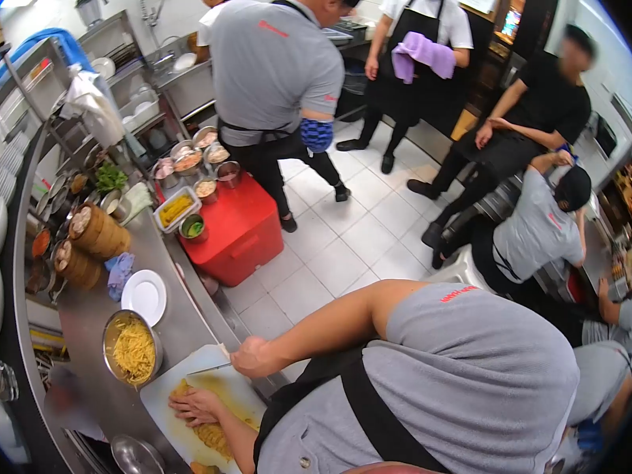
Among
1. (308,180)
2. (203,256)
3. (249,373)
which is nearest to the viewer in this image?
(249,373)

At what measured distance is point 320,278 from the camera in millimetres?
1545

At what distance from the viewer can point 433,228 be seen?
130.3 centimetres

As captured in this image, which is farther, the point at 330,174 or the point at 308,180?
the point at 308,180

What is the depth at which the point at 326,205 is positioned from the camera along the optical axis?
175.3 cm

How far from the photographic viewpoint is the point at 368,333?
318mm

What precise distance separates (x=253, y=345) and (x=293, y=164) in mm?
1808

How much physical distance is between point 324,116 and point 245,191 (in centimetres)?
65.9

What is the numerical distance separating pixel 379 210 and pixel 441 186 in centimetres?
52.9

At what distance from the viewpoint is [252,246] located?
1.197 meters

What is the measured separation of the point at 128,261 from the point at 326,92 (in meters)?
0.841

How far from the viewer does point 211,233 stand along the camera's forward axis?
105.4cm

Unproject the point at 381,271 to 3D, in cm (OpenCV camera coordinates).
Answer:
(43.8, 23.1, 157.5)

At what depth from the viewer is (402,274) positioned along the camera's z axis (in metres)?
1.554

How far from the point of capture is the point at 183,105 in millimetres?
1579

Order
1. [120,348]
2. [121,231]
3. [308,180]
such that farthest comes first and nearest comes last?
[308,180] > [121,231] > [120,348]

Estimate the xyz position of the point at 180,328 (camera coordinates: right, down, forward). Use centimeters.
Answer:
(-39.3, 27.5, 59.6)

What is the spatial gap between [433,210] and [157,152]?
254.6 cm

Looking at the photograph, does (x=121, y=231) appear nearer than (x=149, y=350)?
No

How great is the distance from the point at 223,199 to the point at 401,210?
125.2 centimetres

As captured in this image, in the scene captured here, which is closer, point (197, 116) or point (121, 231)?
point (121, 231)

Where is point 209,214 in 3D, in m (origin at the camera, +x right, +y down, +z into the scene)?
(-0.535, -0.112, 1.134)

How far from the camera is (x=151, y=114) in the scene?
132.4 centimetres
